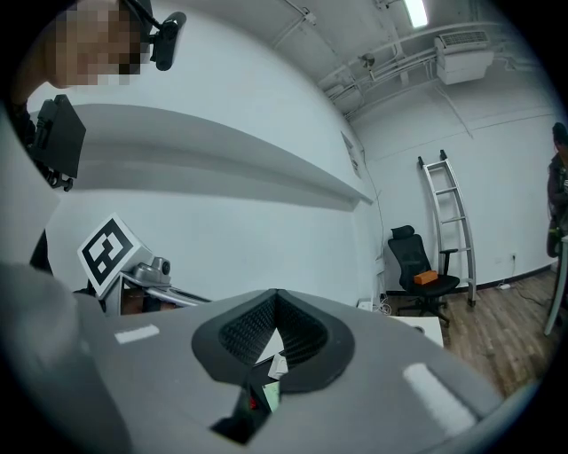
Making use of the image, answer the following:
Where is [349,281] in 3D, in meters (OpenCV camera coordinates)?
(0.617, 0.525, 1.088)

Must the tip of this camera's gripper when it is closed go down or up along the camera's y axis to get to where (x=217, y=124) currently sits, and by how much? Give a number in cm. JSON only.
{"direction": "up", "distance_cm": 33.4}

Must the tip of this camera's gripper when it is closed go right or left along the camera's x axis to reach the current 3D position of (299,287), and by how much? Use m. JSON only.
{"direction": "right", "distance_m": 0.100}

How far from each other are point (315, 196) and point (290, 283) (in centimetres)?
59.1

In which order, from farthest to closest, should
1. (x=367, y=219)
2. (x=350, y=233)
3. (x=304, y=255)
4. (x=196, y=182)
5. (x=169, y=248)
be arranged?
(x=367, y=219)
(x=350, y=233)
(x=304, y=255)
(x=196, y=182)
(x=169, y=248)

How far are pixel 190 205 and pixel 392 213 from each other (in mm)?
2281

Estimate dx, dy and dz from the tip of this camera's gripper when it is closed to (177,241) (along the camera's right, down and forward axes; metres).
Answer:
(-0.302, 0.000, 0.231)

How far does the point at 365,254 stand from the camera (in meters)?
1.32

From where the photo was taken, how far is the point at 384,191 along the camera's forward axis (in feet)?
5.57

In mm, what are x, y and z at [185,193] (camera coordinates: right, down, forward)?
(-310, -97, 373)

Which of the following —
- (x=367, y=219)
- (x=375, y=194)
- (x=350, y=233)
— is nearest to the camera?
(x=350, y=233)

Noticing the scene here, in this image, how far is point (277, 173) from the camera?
67.3 centimetres

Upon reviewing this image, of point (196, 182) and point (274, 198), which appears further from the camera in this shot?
point (274, 198)

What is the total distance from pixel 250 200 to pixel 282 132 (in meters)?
0.32

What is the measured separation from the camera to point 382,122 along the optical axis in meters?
1.59

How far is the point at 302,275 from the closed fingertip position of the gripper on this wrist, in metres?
0.62

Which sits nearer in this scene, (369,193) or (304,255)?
(304,255)

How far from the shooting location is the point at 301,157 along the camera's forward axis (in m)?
0.55

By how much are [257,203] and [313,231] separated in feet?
1.35

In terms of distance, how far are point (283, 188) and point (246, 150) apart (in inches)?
11.43

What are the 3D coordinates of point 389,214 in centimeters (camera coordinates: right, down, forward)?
(158.5, -14.4, 165.8)

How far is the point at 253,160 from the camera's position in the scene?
52.3 centimetres

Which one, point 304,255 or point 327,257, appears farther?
point 327,257

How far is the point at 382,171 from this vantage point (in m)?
1.70

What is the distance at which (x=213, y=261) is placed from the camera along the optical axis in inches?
15.84

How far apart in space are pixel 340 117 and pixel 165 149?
2215 mm

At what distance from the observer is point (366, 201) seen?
159.9 centimetres
